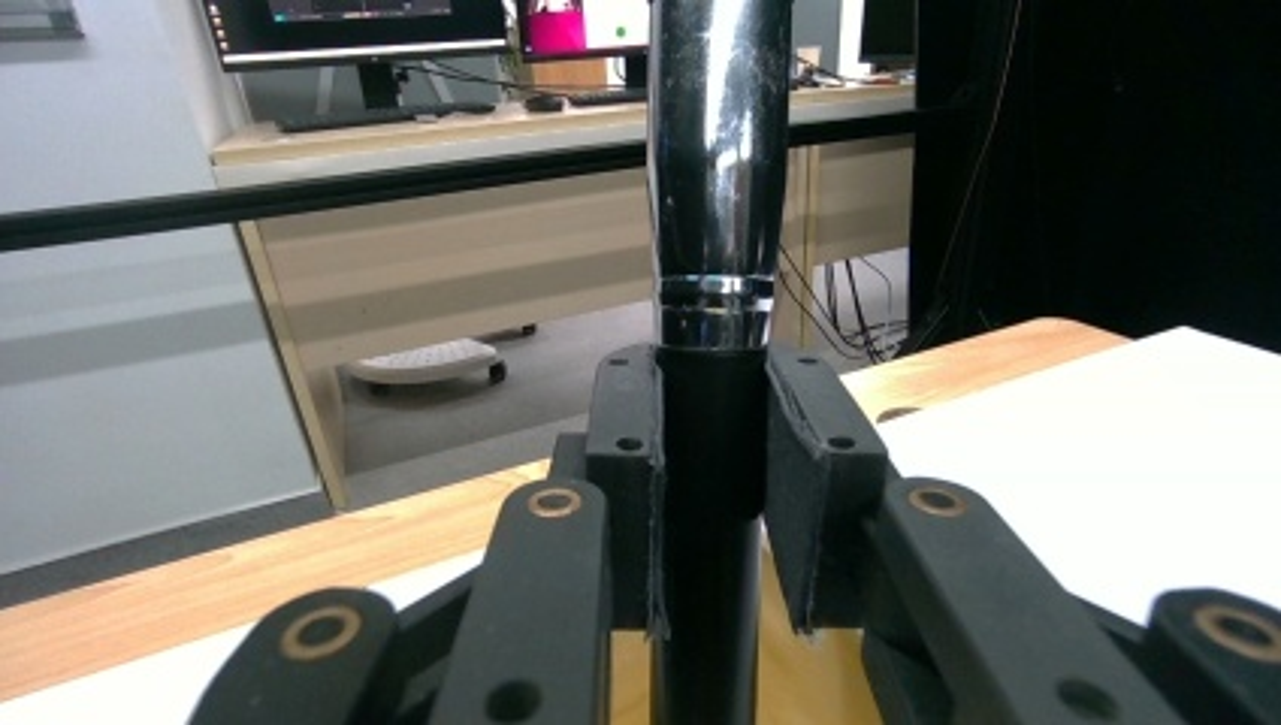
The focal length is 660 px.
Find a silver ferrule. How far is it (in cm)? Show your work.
Position in the image: (717, 37)
Edges: (651, 175), (784, 175)
Size in the image = 784 − 651 = 133 px
True size ≈ 1.9 cm
Distance from the camera = focal length × true size / size in the image = 660 × 1.9 / 133 = 9.4 cm
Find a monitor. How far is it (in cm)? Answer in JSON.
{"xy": [273, 34], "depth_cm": 134.4}
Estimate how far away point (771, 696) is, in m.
0.18
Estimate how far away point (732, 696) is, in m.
0.11
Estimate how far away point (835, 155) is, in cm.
155.0
